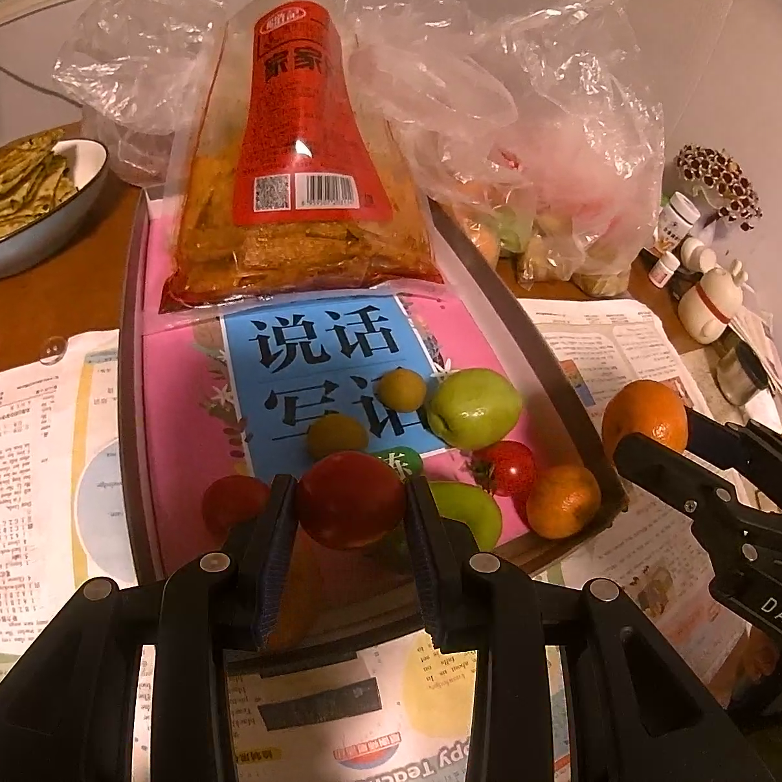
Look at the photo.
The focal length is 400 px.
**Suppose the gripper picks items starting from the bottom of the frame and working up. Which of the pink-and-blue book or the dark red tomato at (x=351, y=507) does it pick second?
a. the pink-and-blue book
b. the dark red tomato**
a

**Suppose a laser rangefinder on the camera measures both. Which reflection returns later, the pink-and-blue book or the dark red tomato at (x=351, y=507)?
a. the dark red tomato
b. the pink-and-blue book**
b

